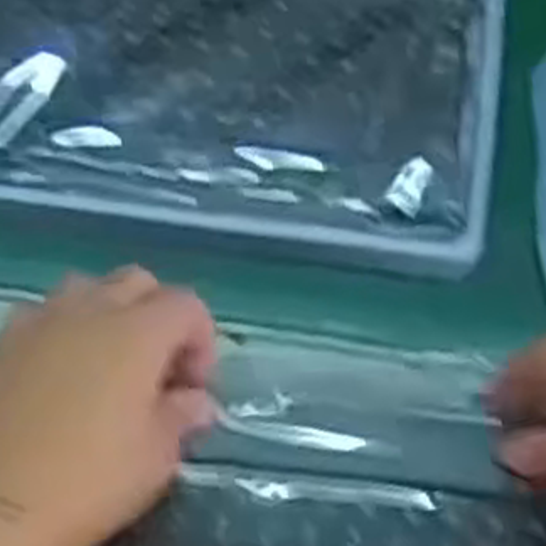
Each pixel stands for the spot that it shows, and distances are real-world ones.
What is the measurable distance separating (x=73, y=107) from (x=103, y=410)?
0.219 m

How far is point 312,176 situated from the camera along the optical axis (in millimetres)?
623

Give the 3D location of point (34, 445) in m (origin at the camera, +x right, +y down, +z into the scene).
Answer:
(-0.078, 0.057, 0.427)

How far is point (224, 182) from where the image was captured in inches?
24.18

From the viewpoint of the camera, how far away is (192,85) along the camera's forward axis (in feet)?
2.050

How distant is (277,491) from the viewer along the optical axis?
0.510 m

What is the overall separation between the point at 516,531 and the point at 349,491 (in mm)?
67

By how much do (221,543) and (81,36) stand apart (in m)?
0.262

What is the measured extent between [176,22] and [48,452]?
0.910 feet

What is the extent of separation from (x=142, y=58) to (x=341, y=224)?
12.3 cm

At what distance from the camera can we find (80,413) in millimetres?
439

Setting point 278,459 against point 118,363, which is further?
point 278,459

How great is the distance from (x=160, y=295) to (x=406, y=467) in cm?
11.9

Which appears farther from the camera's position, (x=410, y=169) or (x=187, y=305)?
(x=410, y=169)

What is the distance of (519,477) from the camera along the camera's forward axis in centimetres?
51.8

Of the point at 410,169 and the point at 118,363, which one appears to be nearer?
the point at 118,363

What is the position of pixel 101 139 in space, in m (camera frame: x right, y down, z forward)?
(-0.080, -0.062, 0.615)

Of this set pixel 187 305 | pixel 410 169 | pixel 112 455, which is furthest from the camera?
pixel 410 169

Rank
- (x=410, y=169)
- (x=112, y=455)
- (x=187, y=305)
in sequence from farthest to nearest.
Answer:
(x=410, y=169)
(x=187, y=305)
(x=112, y=455)

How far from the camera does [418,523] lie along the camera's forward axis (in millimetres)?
508

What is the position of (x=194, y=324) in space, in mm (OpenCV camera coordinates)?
(-29, 19, 494)

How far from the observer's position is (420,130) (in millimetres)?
645

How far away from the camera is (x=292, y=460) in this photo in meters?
0.513
